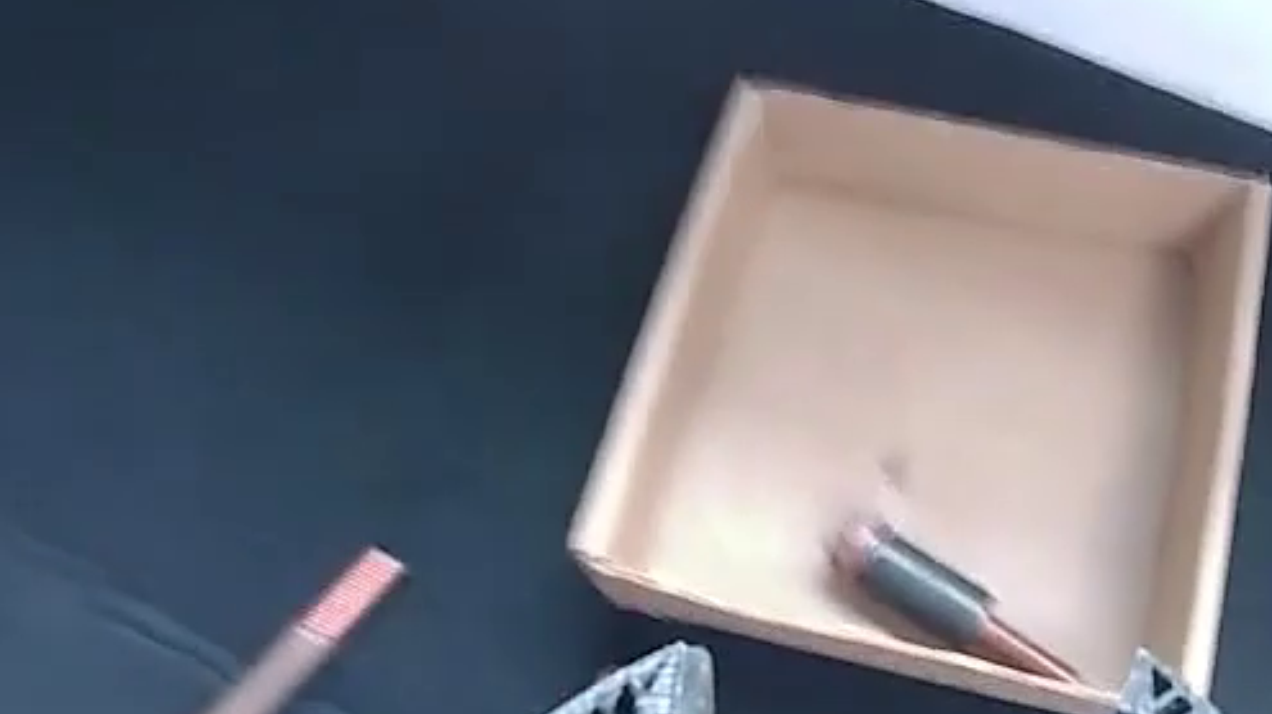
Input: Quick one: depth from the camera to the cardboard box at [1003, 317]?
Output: Roughly 0.367m.
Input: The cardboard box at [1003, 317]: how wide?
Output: I'd put it at 0.160m.
